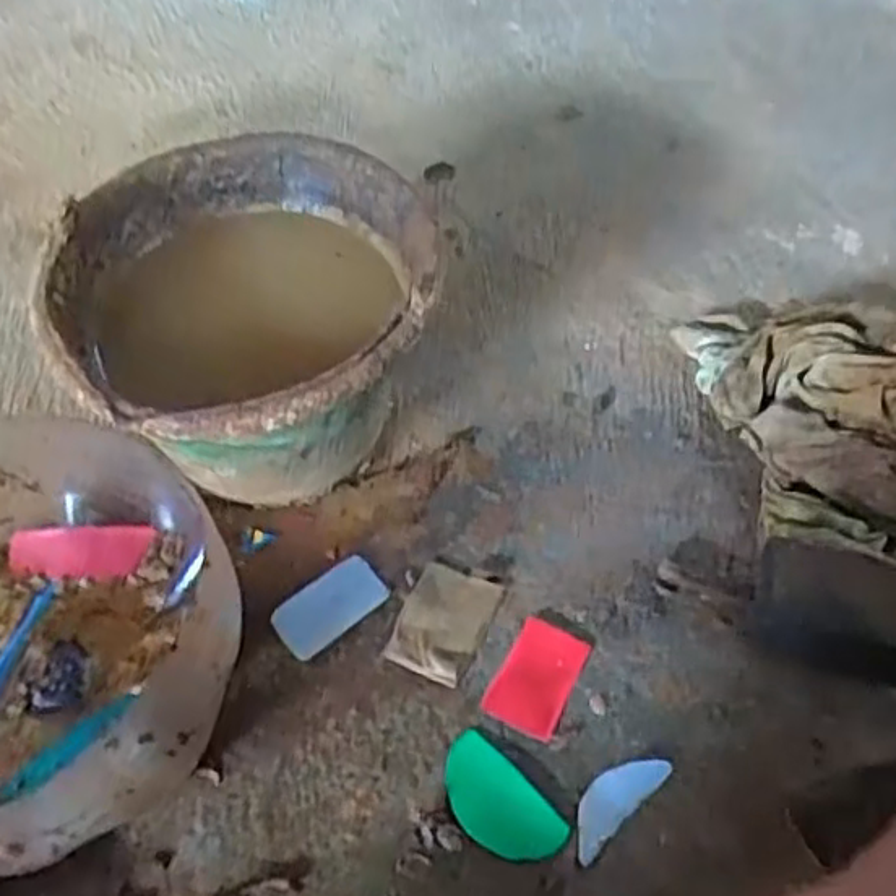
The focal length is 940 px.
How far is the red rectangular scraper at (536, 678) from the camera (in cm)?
60.7
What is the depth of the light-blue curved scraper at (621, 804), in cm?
56.1
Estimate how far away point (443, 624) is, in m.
0.63
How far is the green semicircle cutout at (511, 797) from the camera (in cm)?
56.0
